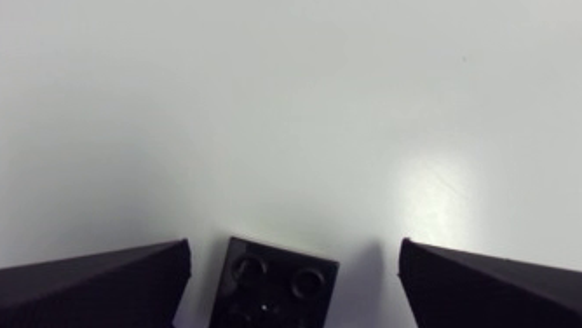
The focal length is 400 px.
Let me know the depth of the black brick @ x=272, y=304.
=> 107 millimeters
Let me know the depth of the spot at pixel x=478, y=61.
=> 136 millimeters
Let me know the depth of the spot at pixel x=84, y=79.
=> 135 millimeters
Let me know the depth of the spot at pixel x=183, y=53.
=> 136 millimeters
Let me know the depth of the spot at pixel x=575, y=185.
=> 128 millimeters
Let me know the depth of the spot at pixel x=147, y=9.
=> 139 millimeters
Check whether the distance from the camera to the spot at pixel x=384, y=297 is below 60 millimeters. Return a boolean.
=> False
Distance from camera to the spot at pixel x=148, y=143: does it exceed 330 millimeters? Return a boolean.
=> False
